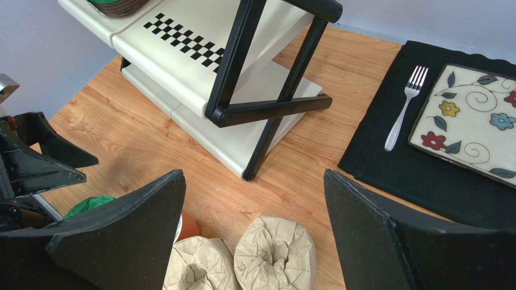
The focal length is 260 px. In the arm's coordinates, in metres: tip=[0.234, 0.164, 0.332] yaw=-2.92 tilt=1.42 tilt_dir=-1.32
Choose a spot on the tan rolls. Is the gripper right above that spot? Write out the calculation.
Tan rolls: pixel (275, 259)
Spot straight below the gripper: (282, 239)
Error right in the picture ≈ -0.011 m
Error up in the picture ≈ -0.020 m
Picture right, in the arm's axes = (cos(yaw), sin(yaw)) = (cos(-2.92), sin(-2.92)) = (-0.976, -0.220)
Picture up, in the arm's axes = (-sin(yaw), cos(yaw)) = (0.220, -0.976)
Move = error right * picture right + error up * picture up = -0.011 * (-0.976, -0.220) + (-0.020) * (0.220, -0.976) = (0.006, 0.022) m
Target = tip + move = (0.234, 0.164) + (0.006, 0.022) = (0.240, 0.186) m
Length of the move = sqrt(0.006^2 + 0.022^2) = 0.023 m
Lined up (within 0.02 m)? 0.023 >= 0.02, so no
